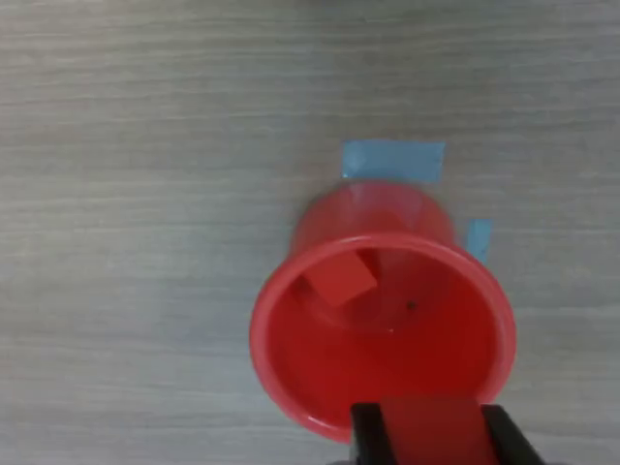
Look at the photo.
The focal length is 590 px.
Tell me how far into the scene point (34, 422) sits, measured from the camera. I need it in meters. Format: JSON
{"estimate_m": 0.343}

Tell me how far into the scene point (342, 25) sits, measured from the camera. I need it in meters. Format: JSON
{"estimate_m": 0.237}

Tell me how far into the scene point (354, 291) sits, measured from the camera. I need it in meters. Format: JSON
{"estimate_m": 0.253}

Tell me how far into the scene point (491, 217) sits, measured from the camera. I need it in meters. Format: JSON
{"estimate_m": 0.269}

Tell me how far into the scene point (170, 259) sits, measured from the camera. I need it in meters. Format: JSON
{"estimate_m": 0.289}

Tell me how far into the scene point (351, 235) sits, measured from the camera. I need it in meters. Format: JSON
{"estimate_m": 0.198}

